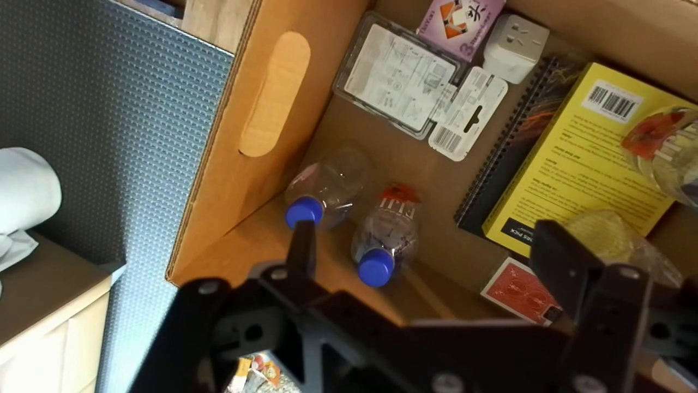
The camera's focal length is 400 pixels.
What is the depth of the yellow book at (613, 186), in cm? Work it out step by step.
Physical size: about 14.4 cm
Edge pixels: (540, 137), (660, 217)
Size in the image = sqrt((660 - 540)^2 + (217 - 137)^2) = 144 px
Depth = focal length * physical size / size in the image = 400 * 14.4 / 144 = 40.0 cm
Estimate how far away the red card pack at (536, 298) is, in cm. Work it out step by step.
Physical size: about 9.2 cm
Edge pixels: (494, 275), (561, 313)
Size in the image = sqrt((561 - 494)^2 + (313 - 275)^2) = 77 px
Depth = focal length * physical size / size in the image = 400 * 9.2 / 77 = 47.8 cm
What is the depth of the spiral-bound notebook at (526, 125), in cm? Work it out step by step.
Physical size: about 21.7 cm
Edge pixels: (465, 229), (567, 57)
Size in the image = sqrt((567 - 465)^2 + (229 - 57)^2) = 200 px
Depth = focal length * physical size / size in the image = 400 * 21.7 / 200 = 43.4 cm
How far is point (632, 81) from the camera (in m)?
0.377
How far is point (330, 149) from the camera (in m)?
0.520
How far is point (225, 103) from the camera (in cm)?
25.4
